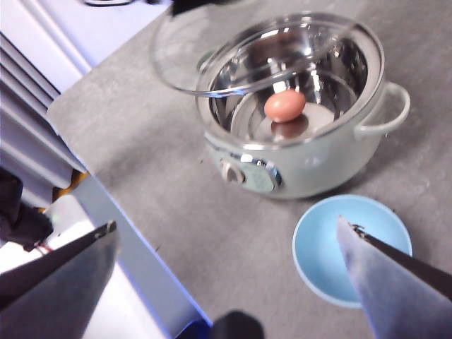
| approach-axis distance from the jaw tips to the plate at column 321, row 247 | 21cm |
| claw alignment to the plate at column 321, row 247 | right by 11cm, then down by 16cm |
| the steamer at column 304, row 141 ahead of fingertips along the tool axis | 21cm |
| sideways move to the brown egg at column 284, row 105 | right by 7cm |
| gripper advance needed to reach the brown egg at column 284, row 105 | 32cm |
| the steamer at column 304, row 141 left/right of gripper | right |
